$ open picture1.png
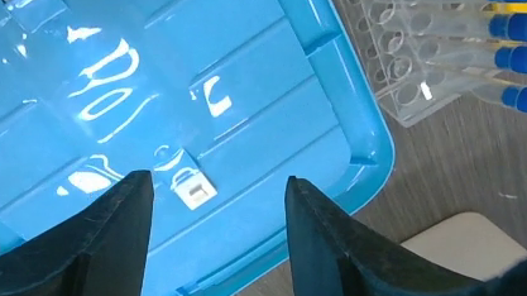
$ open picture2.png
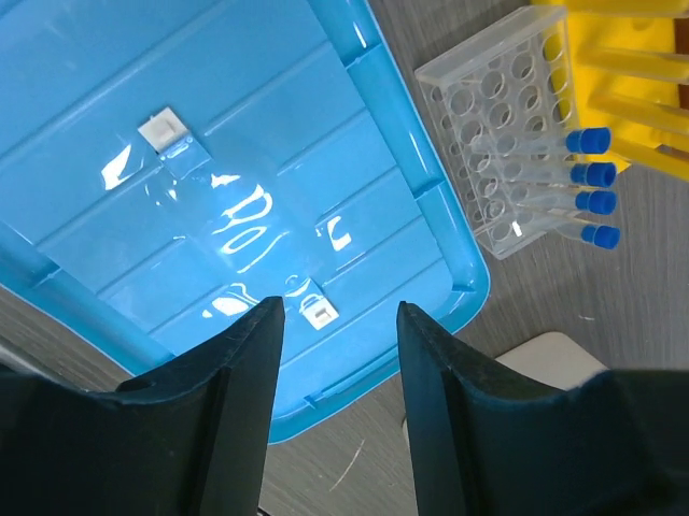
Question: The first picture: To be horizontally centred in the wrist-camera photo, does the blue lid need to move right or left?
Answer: left

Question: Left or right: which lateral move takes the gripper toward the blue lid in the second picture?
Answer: right

